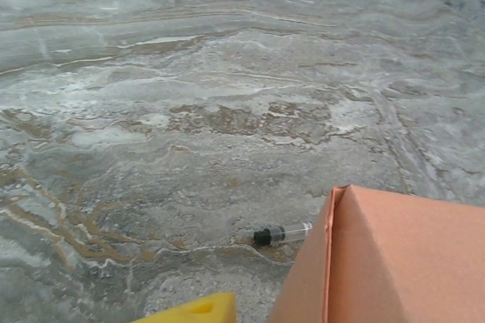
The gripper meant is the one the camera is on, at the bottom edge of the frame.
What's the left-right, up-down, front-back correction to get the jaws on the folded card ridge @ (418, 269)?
3.2 cm to the right / 2.3 cm up / 1.1 cm back
